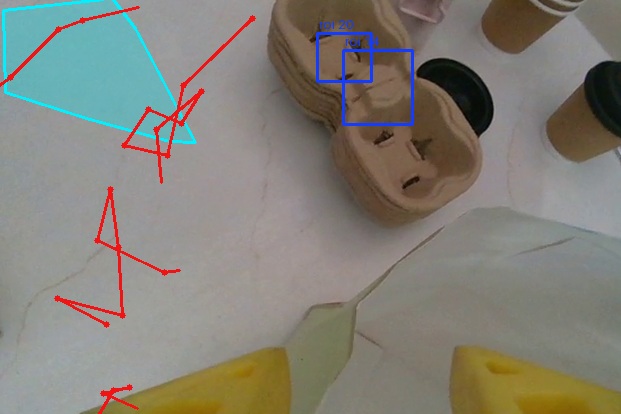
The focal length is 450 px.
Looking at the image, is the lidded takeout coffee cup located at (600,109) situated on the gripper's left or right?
Right!
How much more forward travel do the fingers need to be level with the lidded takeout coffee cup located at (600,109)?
Around 0.36 metres to go.
